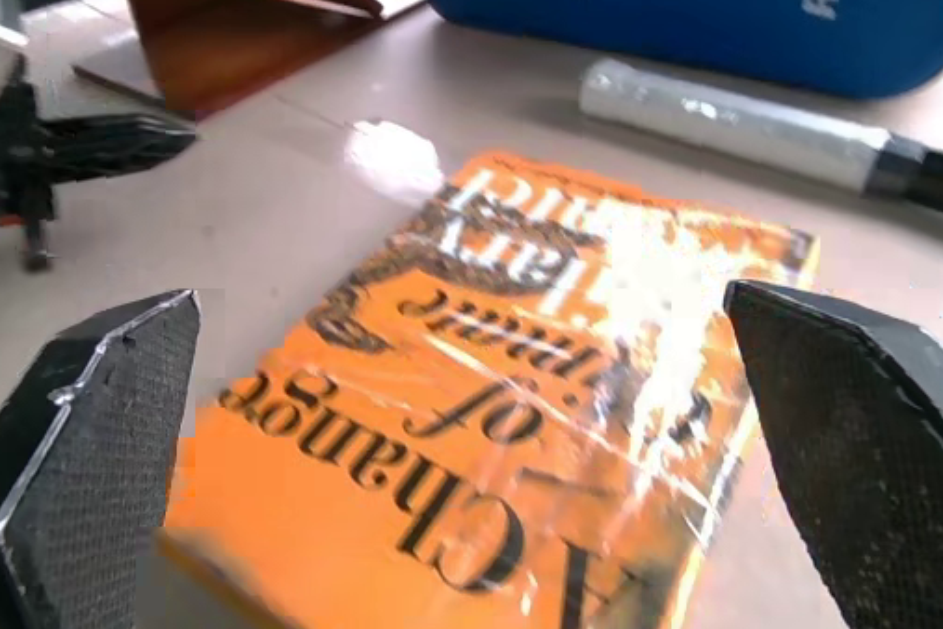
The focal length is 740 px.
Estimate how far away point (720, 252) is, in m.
0.251
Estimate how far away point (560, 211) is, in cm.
27.8
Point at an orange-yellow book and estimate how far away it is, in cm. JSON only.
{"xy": [475, 466], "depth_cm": 19.6}
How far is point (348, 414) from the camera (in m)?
0.213
